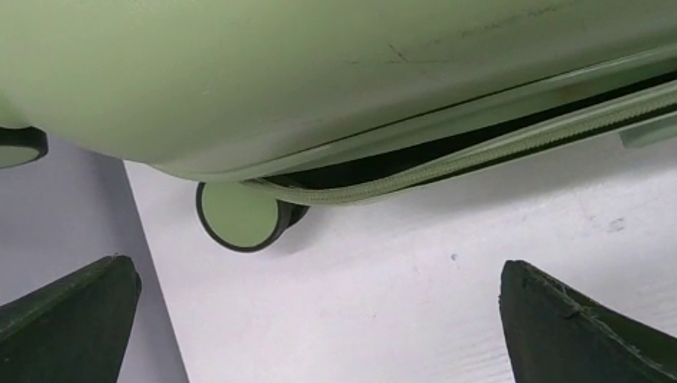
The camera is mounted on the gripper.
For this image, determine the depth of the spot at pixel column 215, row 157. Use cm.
21.8 centimeters.

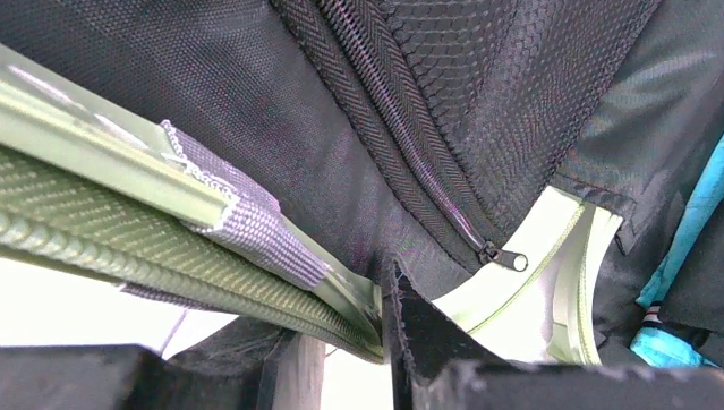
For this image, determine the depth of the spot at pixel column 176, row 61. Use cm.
11.1 centimeters.

